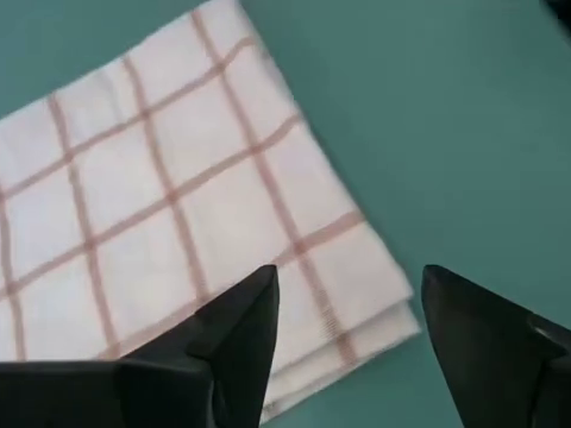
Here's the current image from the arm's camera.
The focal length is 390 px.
[request] camera to pixel (250, 58) distance pls
[reply] ~23.4 centimetres
[request] camera to pixel (174, 35) distance pls
[reply] ~25.9 centimetres
[request] How far does pixel (174, 35) sit from pixel (351, 315)?
[reply] ~21.3 centimetres
[request] Measure pixel (250, 58) to pixel (27, 207), straight line.
[reply] ~16.8 centimetres
[request] am i right that pixel (27, 207) is further from camera than pixel (521, 215)
Write 1 for yes and 0 for no.
[reply] 1
